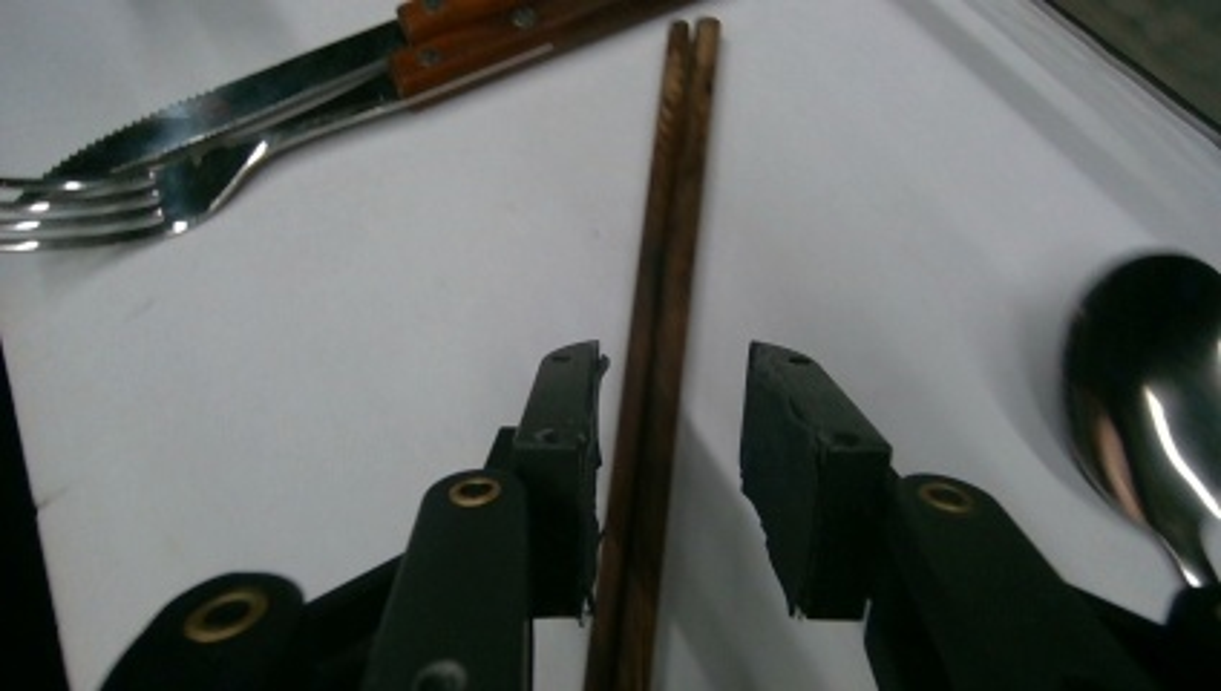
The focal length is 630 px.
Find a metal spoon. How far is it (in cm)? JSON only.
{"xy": [1141, 352], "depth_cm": 11.2}
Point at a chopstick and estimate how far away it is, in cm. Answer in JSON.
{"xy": [655, 375], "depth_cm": 12.9}
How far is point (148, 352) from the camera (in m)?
0.141
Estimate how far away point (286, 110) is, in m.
0.161
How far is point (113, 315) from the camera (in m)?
0.146
